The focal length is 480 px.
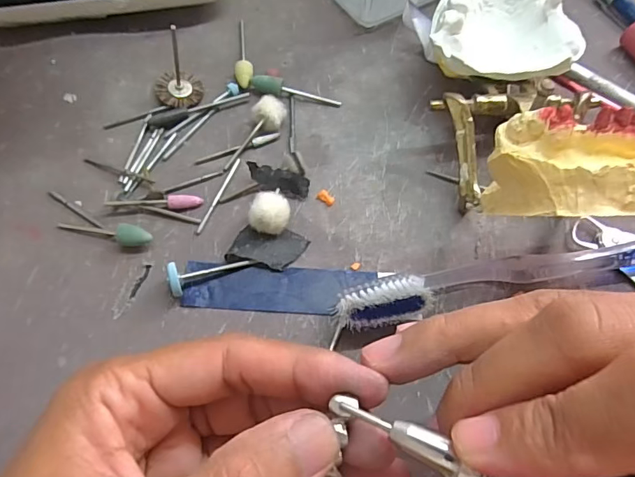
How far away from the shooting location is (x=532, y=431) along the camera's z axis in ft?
0.316

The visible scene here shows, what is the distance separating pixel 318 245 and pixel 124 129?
0.399 ft

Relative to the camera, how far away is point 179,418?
0.143 meters

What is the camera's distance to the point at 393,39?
0.278m

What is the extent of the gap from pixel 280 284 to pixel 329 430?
95 millimetres

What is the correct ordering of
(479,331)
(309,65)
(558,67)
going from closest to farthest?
1. (479,331)
2. (558,67)
3. (309,65)

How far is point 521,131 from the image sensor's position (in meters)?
0.162

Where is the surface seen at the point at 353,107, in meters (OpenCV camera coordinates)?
(0.019, -0.070, 0.255)

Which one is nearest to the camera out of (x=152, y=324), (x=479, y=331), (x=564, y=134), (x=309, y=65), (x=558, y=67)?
(x=479, y=331)

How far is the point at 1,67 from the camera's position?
265 mm

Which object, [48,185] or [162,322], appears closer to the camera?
[162,322]

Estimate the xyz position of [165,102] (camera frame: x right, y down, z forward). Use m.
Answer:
(-0.080, -0.072, 0.250)

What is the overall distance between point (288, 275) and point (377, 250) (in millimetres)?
42

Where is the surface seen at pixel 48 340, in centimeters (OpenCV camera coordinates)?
(-11.2, 4.2, 19.8)

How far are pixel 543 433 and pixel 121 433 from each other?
0.342 ft

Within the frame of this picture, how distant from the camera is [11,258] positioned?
0.214m

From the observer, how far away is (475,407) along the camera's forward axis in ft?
0.367

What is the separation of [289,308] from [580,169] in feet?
0.397

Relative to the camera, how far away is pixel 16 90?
0.842ft

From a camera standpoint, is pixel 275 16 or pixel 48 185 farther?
pixel 275 16

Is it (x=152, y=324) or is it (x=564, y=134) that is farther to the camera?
(x=152, y=324)

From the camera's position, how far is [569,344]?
10.1 centimetres

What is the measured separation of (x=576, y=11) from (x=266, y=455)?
30.9cm
